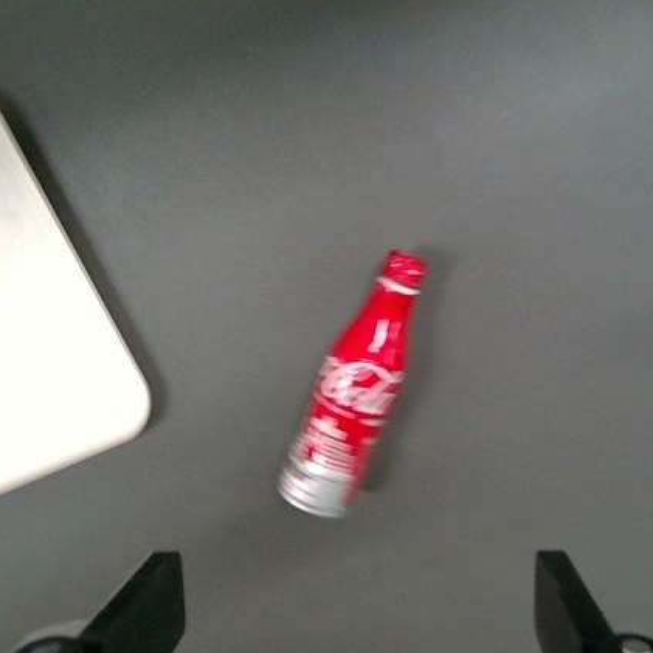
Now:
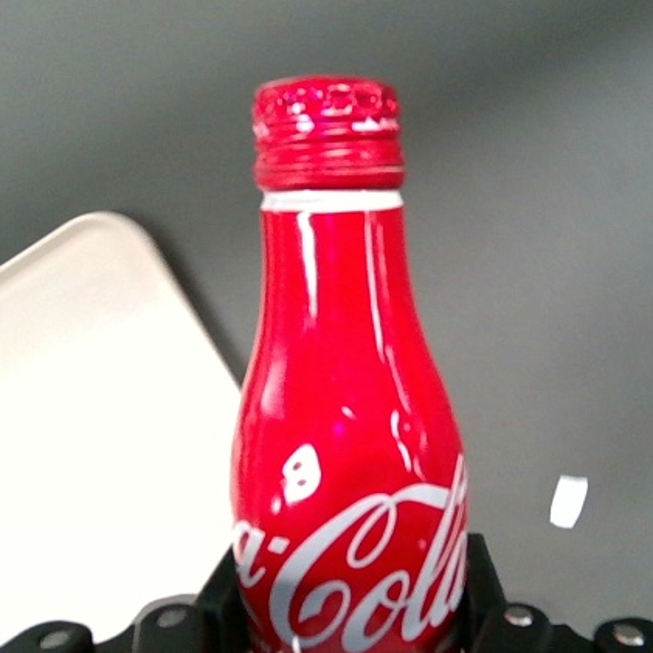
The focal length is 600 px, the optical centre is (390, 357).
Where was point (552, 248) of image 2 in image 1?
[360, 158]
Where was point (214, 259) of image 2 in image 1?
[61, 136]
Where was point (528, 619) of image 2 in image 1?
on the gripper
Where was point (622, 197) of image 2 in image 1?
[424, 118]
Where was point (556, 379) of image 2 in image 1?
[354, 275]
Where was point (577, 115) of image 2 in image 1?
[390, 37]
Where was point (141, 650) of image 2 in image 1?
on the gripper
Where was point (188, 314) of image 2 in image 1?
[37, 184]
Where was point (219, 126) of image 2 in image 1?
[66, 9]
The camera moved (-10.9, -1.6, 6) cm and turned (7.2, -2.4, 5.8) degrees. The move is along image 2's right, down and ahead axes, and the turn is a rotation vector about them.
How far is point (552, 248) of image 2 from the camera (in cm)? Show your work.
Same point in image 1: (360, 158)
Lens distortion: small
Without the rotation = (360, 158) rotated by (-7.2, 2.4, -5.8) degrees = (370, 242)
Parallax in x = 370 - 552 = -182 px
Pixels from centre = 370 - 390 = -20 px
Depth = (focal length * move right - pixels from centre * move ahead) / parallax = (600 * (-10.9) - (-20) * 6) / (-182) = (-6540 - (-120)) / (-182) = -6420 / (-182) = 35.3 cm
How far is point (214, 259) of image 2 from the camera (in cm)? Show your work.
Same point in image 1: (61, 136)
Lens distortion: small
Without the rotation = (61, 136) rotated by (-7.2, 2.4, -5.8) degrees = (87, 253)
Parallax in x = 87 - 214 = -127 px
Pixels from centre = 87 - 390 = -303 px
Depth = (focal length * move right - pixels from centre * move ahead) / parallax = (600 * (-10.9) - (-303) * 6) / (-127) = (-6540 - (-1818)) / (-127) = -4722 / (-127) = 37.2 cm
